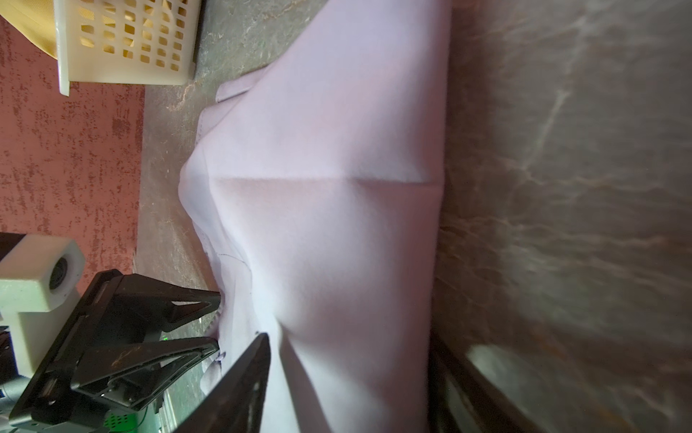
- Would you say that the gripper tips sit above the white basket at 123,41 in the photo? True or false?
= False
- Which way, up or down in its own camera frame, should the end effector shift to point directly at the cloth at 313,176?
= up
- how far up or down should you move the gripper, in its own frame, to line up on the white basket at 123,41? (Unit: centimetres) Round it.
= 12 up
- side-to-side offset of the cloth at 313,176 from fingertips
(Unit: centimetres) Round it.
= 1 left
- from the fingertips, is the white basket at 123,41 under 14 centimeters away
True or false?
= False
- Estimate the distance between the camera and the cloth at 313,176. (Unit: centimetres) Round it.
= 8
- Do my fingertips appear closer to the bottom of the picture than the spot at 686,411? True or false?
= False
